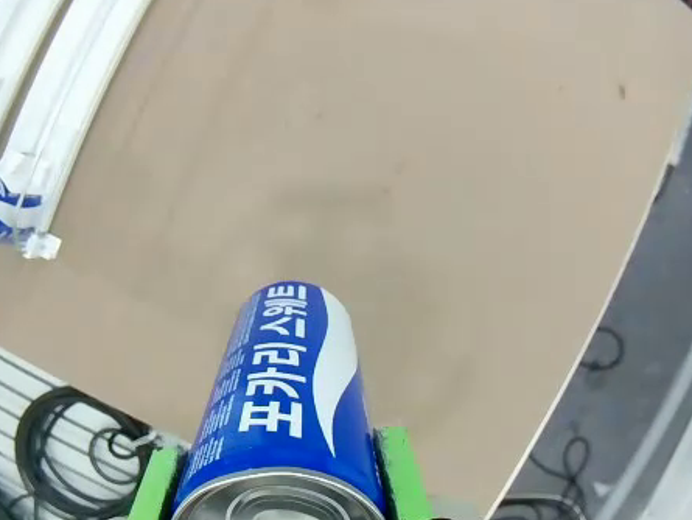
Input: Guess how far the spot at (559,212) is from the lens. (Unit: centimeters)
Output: 47.8 cm.
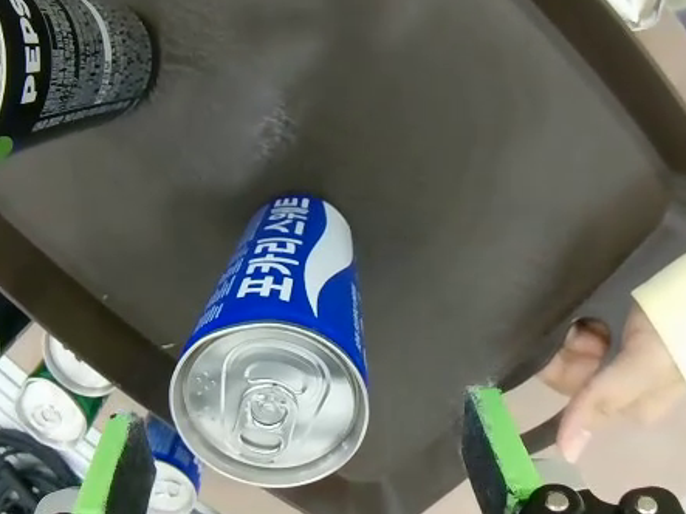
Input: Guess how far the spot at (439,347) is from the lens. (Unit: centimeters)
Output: 30.2 cm.
